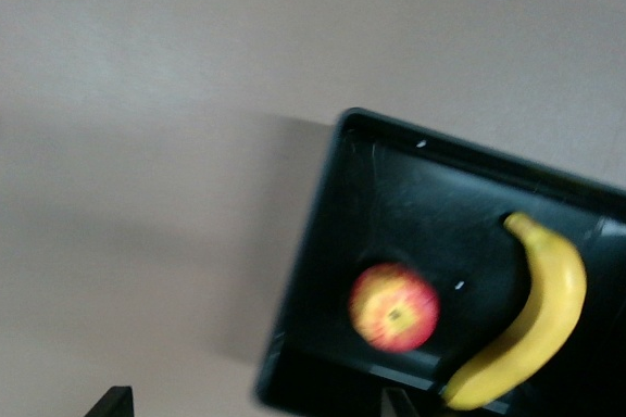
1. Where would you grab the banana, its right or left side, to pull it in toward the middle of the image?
left
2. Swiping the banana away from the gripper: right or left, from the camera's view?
right
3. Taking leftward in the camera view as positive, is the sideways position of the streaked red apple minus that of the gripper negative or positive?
negative
